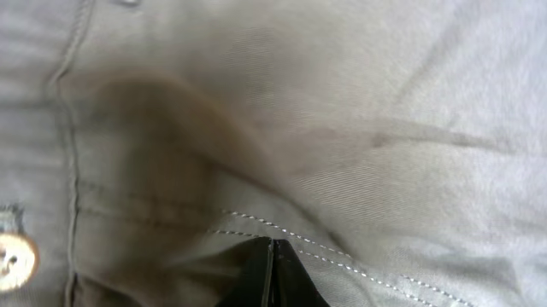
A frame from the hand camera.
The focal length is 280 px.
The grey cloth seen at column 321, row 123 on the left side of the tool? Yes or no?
no
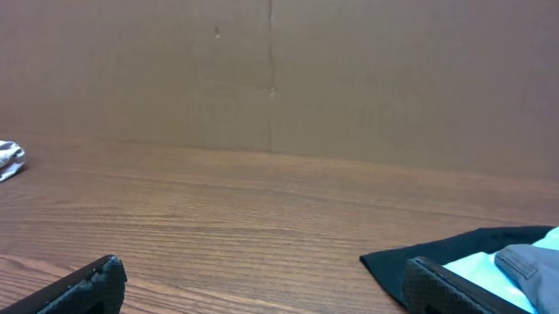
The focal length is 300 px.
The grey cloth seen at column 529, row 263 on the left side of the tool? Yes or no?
no
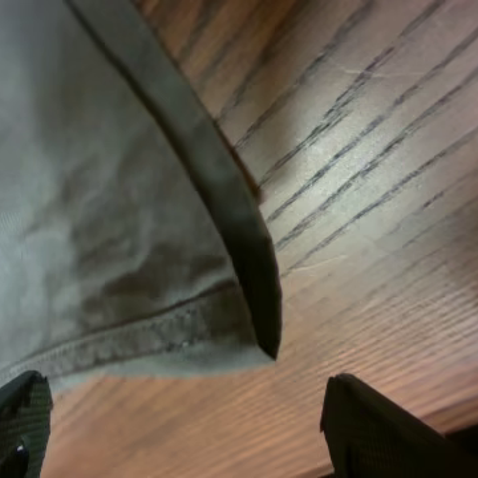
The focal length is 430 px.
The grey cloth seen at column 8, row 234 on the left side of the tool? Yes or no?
yes
